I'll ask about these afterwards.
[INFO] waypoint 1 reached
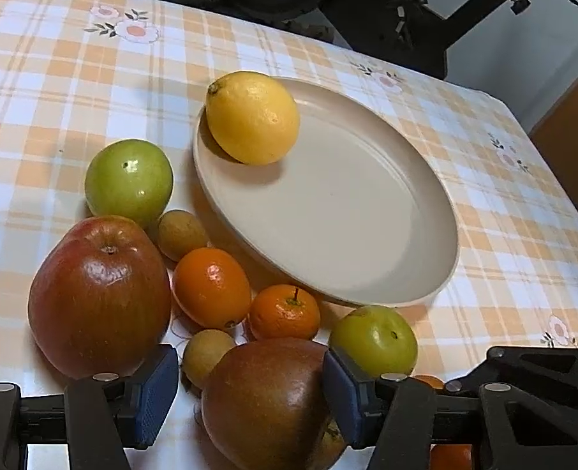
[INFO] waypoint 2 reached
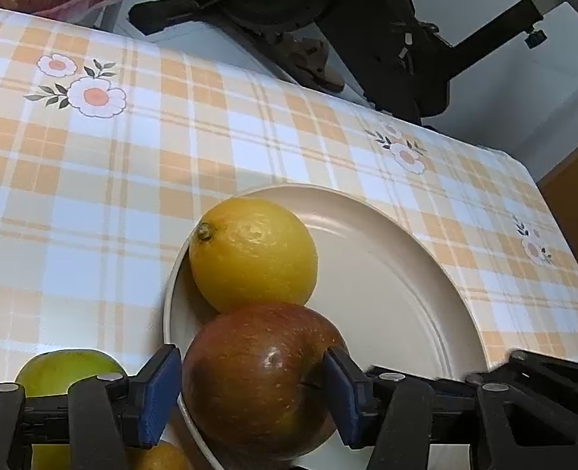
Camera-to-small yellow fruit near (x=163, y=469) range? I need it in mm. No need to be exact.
153 mm
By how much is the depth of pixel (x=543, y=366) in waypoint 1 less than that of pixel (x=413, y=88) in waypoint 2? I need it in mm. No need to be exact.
947 mm
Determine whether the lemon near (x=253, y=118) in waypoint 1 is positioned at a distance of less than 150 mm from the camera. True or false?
false
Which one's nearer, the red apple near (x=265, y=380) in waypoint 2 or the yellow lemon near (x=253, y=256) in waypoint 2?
the red apple
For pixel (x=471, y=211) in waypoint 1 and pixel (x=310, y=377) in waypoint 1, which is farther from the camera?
pixel (x=471, y=211) in waypoint 1
